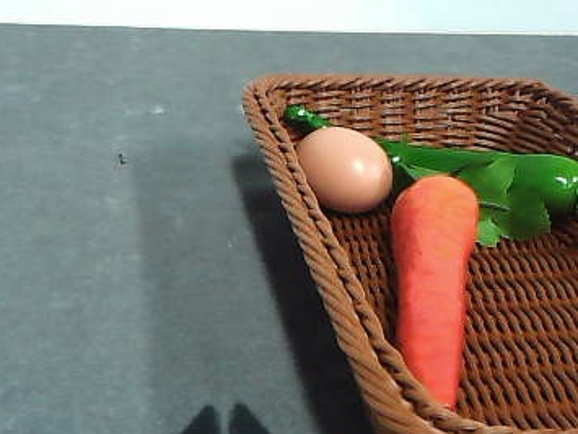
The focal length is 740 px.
Q: So how far away from us is pixel 127,361 in this picture? Answer in centimeters. Number only.
A: 31.1
Q: Of the two, the orange carrot seen at 437,278 and the pinkish egg-shaped fruit seen at 347,168, which is closest to the camera?
A: orange carrot
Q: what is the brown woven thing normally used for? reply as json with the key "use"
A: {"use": "holding or carrying things"}
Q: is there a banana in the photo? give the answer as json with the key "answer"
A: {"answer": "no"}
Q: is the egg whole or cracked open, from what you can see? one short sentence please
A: the egg looks whole.
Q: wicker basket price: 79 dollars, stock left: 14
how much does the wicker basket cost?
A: 79 dollars
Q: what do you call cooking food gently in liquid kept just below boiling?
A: simmering
Q: Guess how far pixel 223,101 is from the lens. Answer in centimeters. Number only.
A: 58.0
